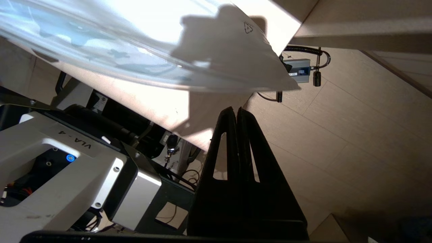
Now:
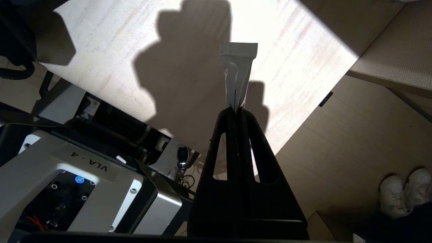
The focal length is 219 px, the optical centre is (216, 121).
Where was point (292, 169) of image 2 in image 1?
[303, 168]
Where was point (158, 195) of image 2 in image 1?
[138, 174]
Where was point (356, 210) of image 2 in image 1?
[377, 215]
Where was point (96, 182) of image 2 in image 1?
[77, 156]
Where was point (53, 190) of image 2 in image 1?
[49, 167]
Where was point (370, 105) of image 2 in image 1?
[385, 100]
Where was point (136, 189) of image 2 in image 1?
[119, 168]
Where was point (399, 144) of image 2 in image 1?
[423, 143]
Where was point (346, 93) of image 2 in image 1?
[357, 87]
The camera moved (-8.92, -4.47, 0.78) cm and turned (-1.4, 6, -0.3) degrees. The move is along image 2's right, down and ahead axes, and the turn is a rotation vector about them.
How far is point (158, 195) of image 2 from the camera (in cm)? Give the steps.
Same point in image 1: (138, 174)
Lens distortion: small
Without the rotation = (138, 174) rotated by (1.4, -6, 0.3) degrees = (111, 170)
Shift in x = 111 - 158 = -47 px
Pixels from centre = 111 - 216 = -105 px
Depth = (focal length * move right - pixels from centre * move ahead) / shift = (219 * (-8.92) - (-105) * 0.78) / (-47) = (-1953.48 - (-81.9)) / (-47) = -1871.58 / (-47) = 39.8 cm
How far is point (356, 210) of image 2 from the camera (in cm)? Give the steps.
Same point in image 1: (377, 215)
Lens distortion: small
Without the rotation = (377, 215) rotated by (1.4, -6, 0.3) degrees = (342, 203)
Shift in x = 342 - 356 = -14 px
Pixels from centre = 342 - 216 = 126 px
Depth = (focal length * move right - pixels from centre * move ahead) / shift = (219 * (-8.92) - 126 * 0.78) / (-14) = (-1953.48 - 98.28) / (-14) = -2051.76 / (-14) = 146.6 cm
